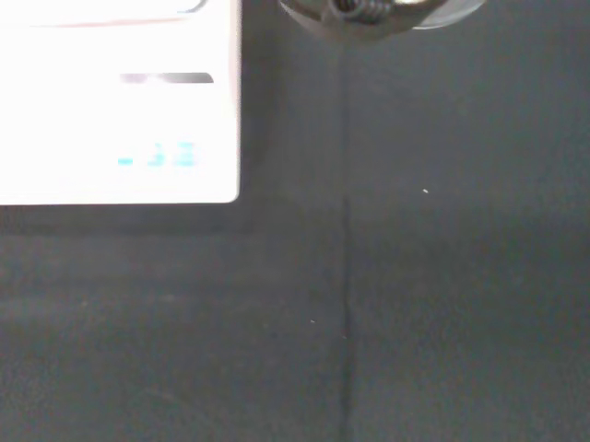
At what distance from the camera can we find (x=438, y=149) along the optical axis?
351 mm

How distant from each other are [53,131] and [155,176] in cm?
6.1

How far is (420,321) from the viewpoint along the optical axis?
32.2 centimetres

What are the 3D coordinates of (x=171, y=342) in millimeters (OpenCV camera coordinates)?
(-71, 68, 319)

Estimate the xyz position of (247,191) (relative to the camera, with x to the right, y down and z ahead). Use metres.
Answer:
(-0.031, -0.018, 0.342)

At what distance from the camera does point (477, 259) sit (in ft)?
1.088

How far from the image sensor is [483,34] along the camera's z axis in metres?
0.373

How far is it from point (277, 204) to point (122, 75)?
0.372 feet

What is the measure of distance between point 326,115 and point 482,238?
12.1 centimetres

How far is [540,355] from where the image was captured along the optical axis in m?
0.317

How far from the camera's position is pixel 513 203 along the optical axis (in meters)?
0.341

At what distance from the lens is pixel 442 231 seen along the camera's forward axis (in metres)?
0.336

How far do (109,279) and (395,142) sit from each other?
19.1 centimetres

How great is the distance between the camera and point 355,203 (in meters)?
0.341

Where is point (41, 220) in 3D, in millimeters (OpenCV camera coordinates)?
(-151, -1, 336)

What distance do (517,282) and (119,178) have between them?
237mm

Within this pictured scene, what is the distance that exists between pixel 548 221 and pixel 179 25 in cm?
24.0

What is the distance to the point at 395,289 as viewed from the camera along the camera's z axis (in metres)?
0.327
